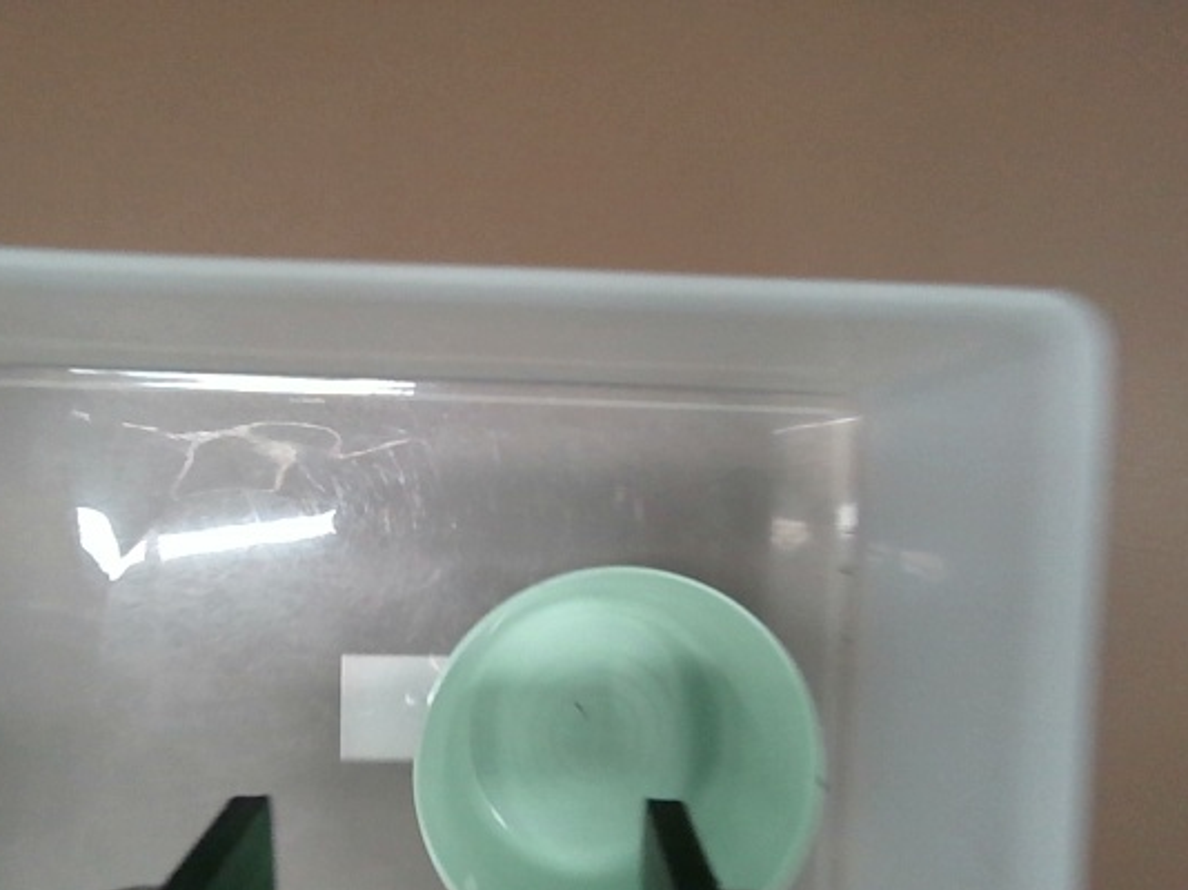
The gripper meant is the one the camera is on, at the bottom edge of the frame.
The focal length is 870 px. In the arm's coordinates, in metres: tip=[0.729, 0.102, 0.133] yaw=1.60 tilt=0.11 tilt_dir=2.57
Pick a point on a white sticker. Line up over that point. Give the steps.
White sticker: at (374, 706)
Going straight down, the gripper lands at: (456, 740)
Error right in the image ≈ -0.027 m
Error up in the image ≈ 0.009 m
Image right, in the arm's axes = (cos(yaw), sin(yaw)) = (cos(1.60), sin(1.60)) = (-0.029, 1.000)
Image up, in the arm's axes = (-sin(yaw), cos(yaw)) = (-1.000, -0.029)
Move = error right × image right + error up × image up = -0.027 × (-0.029, 1.000) + 0.009 × (-1.000, -0.029) = (-0.008, -0.027) m
New position = tip + move = (0.729, 0.102) + (-0.008, -0.027) = (0.721, 0.075) m
Length of the move = √((-0.008)² + (-0.027)²) = 0.028 m
Lined up before the move (within 0.02 m)? 0.028 ≥ 0.02, so no
